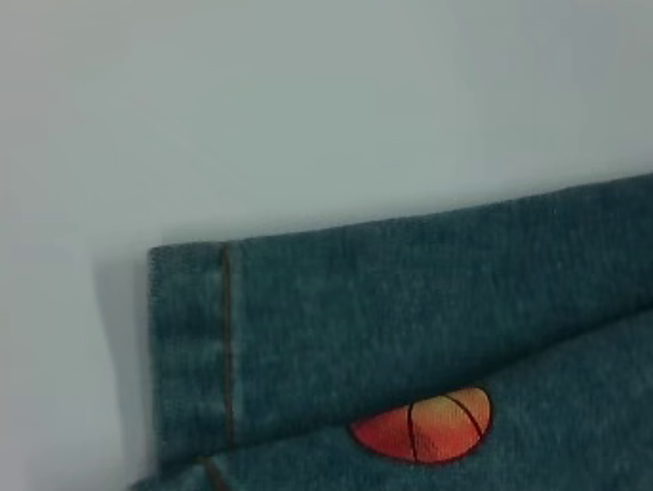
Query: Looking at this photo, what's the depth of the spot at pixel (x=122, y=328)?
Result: roughly 23.9 cm
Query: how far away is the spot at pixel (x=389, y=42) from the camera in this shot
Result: roughly 28.5 cm
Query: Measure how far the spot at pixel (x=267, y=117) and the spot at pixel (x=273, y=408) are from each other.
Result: roughly 7.3 cm
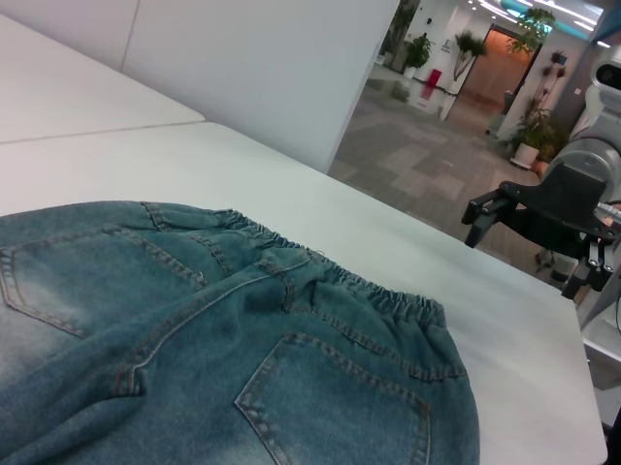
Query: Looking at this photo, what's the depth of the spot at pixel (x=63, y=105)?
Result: roughly 73.3 cm
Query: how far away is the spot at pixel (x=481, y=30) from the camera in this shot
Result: roughly 528.1 cm
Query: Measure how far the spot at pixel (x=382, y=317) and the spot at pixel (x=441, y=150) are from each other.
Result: roughly 493.1 cm
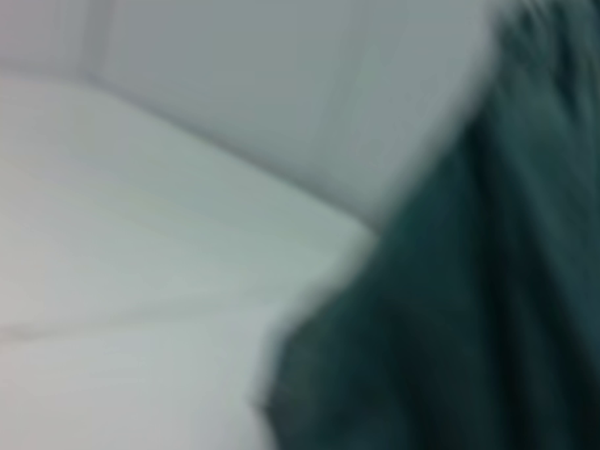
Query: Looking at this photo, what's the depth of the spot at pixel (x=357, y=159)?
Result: roughly 88.6 cm
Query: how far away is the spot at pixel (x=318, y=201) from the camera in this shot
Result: roughly 86.9 cm
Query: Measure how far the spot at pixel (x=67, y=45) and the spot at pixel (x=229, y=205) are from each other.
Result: roughly 51.7 cm
